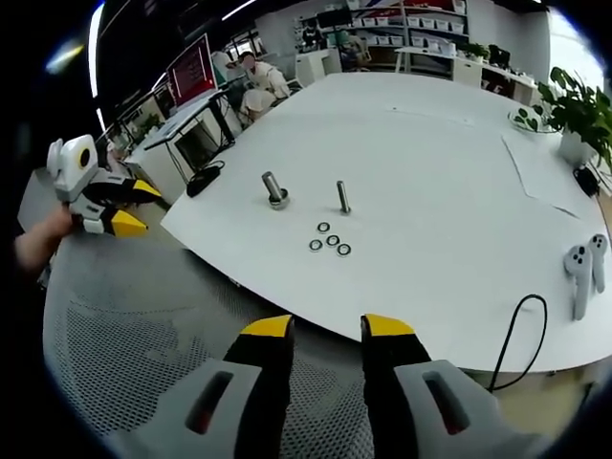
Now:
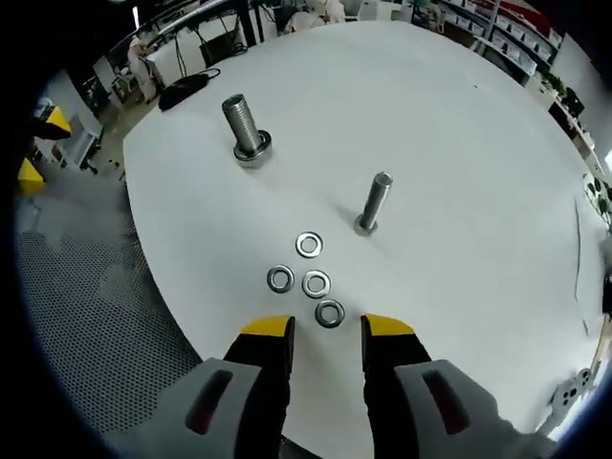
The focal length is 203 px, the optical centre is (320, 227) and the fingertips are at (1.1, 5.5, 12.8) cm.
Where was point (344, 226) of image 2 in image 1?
[336, 215]
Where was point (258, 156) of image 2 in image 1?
[283, 201]
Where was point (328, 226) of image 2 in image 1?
[329, 217]
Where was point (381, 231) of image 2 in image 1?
[355, 210]
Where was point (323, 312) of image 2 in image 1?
[340, 257]
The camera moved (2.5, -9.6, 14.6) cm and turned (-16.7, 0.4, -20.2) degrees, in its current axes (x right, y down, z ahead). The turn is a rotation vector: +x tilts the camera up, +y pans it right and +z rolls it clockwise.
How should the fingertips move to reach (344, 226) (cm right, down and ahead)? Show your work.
Same point in image 1: (336, 215)
Lens distortion: small
Corrected for the turn = (336, 215) rotated by (16.7, -0.4, 20.2) degrees = (350, 161)
Disparity in y = 161 − 226 = -65 px
Pixels from centre = 161 − 227 = -66 px
Depth = (focal length × move down − pixels from centre × move ahead) ÷ disparity = (203 × (-9.6) − (-66) × 14.6) ÷ (-65) = (-1948.8 − (-963.6)) ÷ (-65) = -985.2 ÷ (-65) = 15.2 cm
Right of the camera = (x − centre x) × depth ÷ focal length = (344 − 320) × 15.2 ÷ 203 = 1.8 cm
Down from the camera = (y − centre y) × depth ÷ focal length = (226 − 227) × 15.2 ÷ 203 = -0.1 cm
From the fingertips = (right, down, depth) − fingertips = (1.8, -0.1, 15.2) − (1.1, 5.5, 12.8) = (0.7, -5.6, 2.4) cm
Between the fingers? no
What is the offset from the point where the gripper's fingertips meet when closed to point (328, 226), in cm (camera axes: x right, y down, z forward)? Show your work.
Same point in image 1: (329, 217)
Lens distortion: small
Corrected for the turn = (329, 217) rotated by (16.7, -0.4, 20.2) degrees = (342, 160)
Disparity in y = 160 − 226 = -66 px
Pixels from centre = 160 − 227 = -67 px
Depth = (focal length × move down − pixels from centre × move ahead) ÷ disparity = (203 × (-9.6) − (-67) × 14.6) ÷ (-66) = (-1948.8 − (-978.2)) ÷ (-66) = -970.6 ÷ (-66) = 14.7 cm
Right of the camera = (x − centre x) × depth ÷ focal length = (328 − 320) × 14.7 ÷ 203 = 0.6 cm
Down from the camera = (y − centre y) × depth ÷ focal length = (226 − 227) × 14.7 ÷ 203 = -0.1 cm
From the fingertips = (right, down, depth) − fingertips = (0.6, -0.1, 14.7) − (1.1, 5.5, 12.8) = (-0.5, -5.6, 1.9) cm
Between the fingers? no
